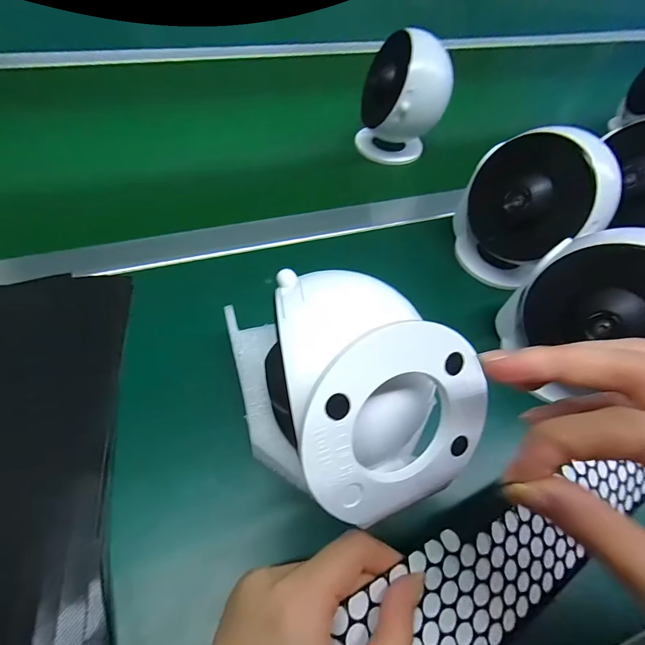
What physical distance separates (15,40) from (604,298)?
0.969m

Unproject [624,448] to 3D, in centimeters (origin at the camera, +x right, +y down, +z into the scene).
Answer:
(8.2, 3.4, 10.0)

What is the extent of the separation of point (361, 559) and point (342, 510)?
0.027 metres

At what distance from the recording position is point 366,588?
0.518 feet

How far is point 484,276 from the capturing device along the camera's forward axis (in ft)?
1.128

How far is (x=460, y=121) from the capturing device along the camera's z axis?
170.9 cm

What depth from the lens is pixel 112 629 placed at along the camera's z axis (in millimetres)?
188

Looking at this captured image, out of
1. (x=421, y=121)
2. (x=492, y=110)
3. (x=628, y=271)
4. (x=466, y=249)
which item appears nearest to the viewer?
(x=628, y=271)

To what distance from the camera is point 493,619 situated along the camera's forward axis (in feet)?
0.577

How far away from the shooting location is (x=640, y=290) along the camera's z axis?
216 mm

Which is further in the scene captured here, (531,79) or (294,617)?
(531,79)

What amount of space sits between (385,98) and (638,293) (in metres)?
0.320

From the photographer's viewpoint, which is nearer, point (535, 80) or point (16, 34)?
point (16, 34)

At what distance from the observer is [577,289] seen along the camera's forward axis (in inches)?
9.16

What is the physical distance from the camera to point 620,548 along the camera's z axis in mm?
100

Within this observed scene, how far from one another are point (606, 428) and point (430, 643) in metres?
0.131

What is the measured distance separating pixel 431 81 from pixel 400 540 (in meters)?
0.426

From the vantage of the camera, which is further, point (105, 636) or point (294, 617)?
point (105, 636)

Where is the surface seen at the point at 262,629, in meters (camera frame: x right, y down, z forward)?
(-0.021, 0.106, 0.126)

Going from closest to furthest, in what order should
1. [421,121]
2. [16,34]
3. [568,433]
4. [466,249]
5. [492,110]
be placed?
1. [568,433]
2. [466,249]
3. [421,121]
4. [16,34]
5. [492,110]

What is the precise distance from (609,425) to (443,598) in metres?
0.121

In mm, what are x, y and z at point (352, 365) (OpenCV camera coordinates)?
(11, 16, 136)

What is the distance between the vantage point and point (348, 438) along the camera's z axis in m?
0.138
